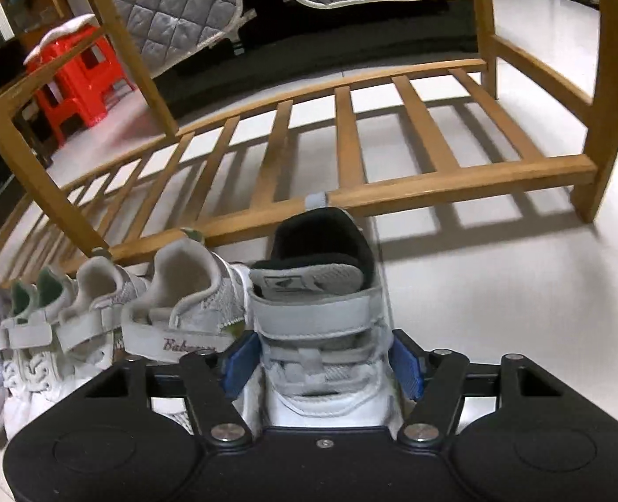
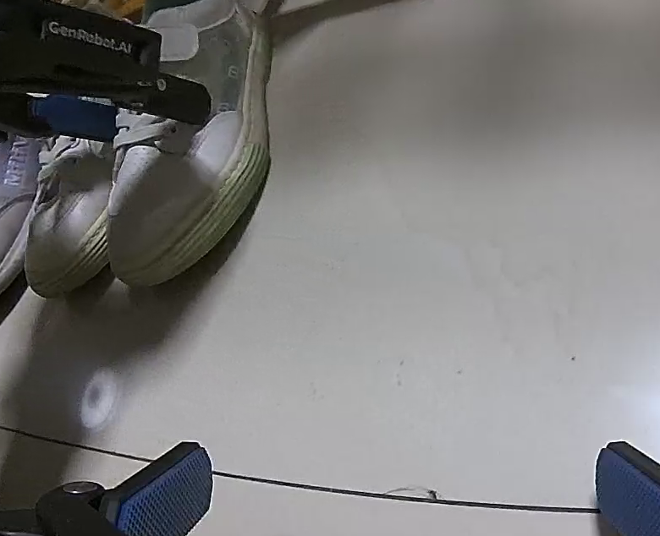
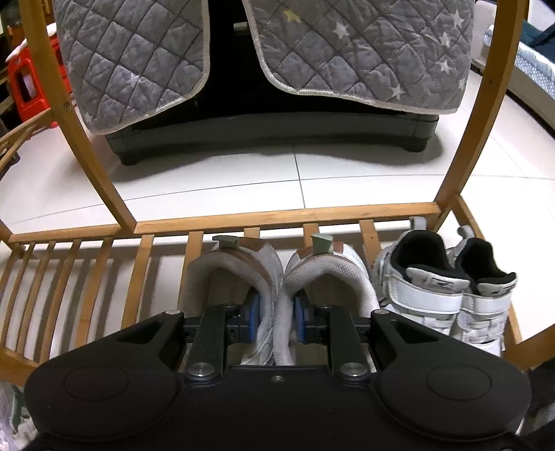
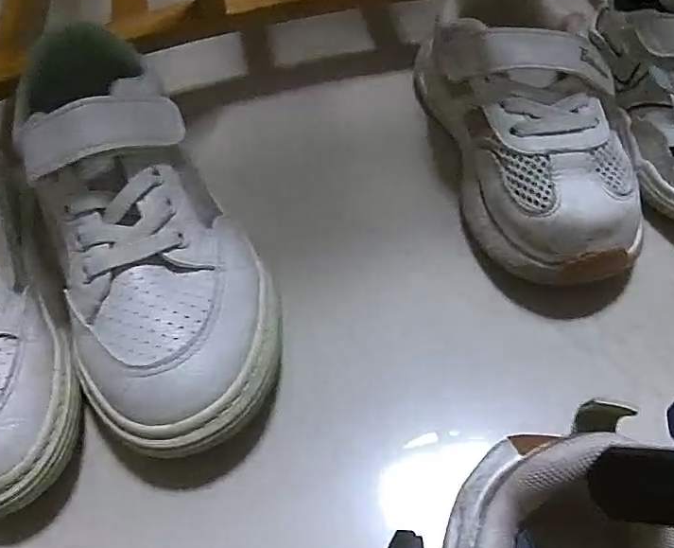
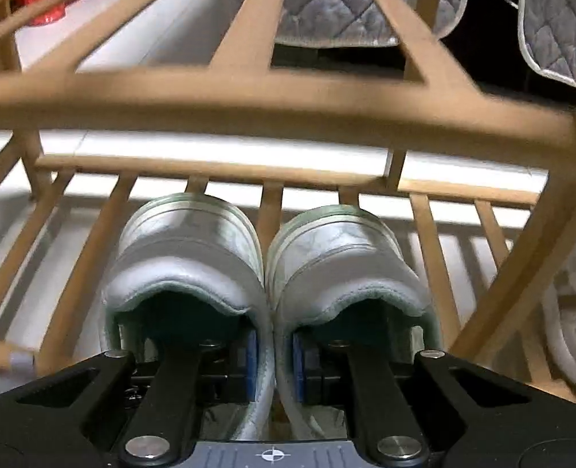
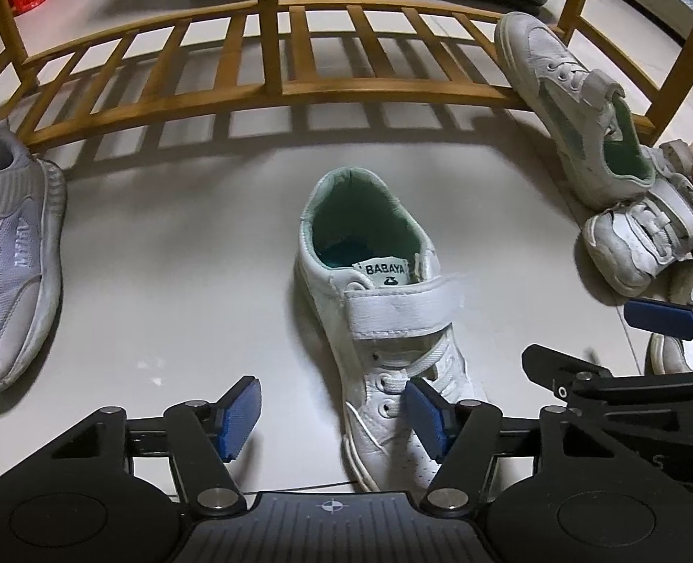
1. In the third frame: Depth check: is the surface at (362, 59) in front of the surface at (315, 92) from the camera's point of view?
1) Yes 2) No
1) Yes
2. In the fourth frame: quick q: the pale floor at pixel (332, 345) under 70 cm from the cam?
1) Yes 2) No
1) Yes
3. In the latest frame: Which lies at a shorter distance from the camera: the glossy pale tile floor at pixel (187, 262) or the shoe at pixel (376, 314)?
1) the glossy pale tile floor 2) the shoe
2) the shoe
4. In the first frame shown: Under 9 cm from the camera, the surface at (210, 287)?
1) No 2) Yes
1) No
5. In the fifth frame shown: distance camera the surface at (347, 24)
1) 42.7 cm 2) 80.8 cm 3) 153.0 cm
1) 42.7 cm
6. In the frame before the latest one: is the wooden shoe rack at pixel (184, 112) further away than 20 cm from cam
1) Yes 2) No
2) No
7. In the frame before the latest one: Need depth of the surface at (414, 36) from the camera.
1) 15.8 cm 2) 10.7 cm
1) 15.8 cm
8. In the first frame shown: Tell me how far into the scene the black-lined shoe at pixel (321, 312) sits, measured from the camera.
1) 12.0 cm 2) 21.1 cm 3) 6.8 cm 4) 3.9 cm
1) 12.0 cm
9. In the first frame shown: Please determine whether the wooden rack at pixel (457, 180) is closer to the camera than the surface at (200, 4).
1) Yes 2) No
1) Yes
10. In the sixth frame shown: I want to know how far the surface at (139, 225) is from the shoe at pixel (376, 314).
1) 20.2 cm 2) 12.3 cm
1) 20.2 cm
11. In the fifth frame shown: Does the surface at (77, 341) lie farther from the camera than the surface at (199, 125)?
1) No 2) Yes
2) Yes
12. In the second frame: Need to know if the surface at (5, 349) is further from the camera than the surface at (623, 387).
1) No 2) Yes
2) Yes
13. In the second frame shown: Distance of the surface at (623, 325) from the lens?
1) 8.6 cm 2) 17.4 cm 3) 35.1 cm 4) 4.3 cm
2) 17.4 cm
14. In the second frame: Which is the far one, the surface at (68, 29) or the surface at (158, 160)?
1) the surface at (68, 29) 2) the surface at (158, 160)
2) the surface at (158, 160)
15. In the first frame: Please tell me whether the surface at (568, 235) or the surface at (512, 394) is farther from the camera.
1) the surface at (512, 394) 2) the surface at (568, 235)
2) the surface at (568, 235)
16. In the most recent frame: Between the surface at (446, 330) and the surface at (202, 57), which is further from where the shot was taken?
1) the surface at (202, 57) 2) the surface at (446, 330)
1) the surface at (202, 57)
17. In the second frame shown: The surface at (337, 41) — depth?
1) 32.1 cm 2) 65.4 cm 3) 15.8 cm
1) 32.1 cm
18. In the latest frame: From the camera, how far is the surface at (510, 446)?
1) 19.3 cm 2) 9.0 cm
2) 9.0 cm
